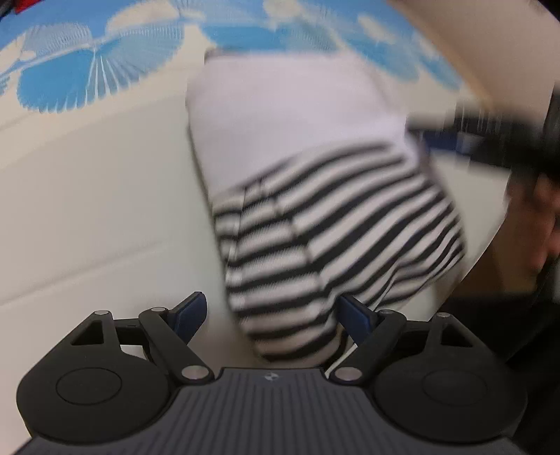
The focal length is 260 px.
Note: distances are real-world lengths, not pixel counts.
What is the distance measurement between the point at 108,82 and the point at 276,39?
0.897ft

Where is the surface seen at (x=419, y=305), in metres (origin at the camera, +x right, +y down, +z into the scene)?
(0.161, 0.078, 0.248)

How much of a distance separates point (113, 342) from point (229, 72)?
20.2cm

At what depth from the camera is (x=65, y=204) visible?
0.160 metres

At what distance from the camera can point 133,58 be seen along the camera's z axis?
0.248 m

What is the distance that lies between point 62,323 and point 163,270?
9.5 cm

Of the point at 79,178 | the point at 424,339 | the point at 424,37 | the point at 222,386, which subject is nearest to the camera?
the point at 222,386

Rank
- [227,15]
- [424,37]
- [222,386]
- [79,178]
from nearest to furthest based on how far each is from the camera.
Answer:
[222,386] → [79,178] → [227,15] → [424,37]

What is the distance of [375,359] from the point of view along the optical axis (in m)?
0.065

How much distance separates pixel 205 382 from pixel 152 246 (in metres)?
0.142

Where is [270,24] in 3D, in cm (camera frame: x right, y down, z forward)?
(-0.7, -38.0, 35.6)

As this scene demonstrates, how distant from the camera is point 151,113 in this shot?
213 millimetres

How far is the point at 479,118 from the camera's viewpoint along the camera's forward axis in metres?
0.150

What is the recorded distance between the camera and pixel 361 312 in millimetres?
111

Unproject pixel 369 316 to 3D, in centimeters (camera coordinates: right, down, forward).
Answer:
(4.1, 3.5, 10.3)

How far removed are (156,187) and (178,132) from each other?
0.202 ft

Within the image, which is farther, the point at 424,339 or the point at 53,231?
the point at 53,231

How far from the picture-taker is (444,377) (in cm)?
5.0

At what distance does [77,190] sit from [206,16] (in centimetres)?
37.6

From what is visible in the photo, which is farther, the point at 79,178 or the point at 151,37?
the point at 151,37

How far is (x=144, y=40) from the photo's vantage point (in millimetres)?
263

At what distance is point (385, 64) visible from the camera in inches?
17.04

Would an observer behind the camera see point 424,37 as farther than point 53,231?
Yes
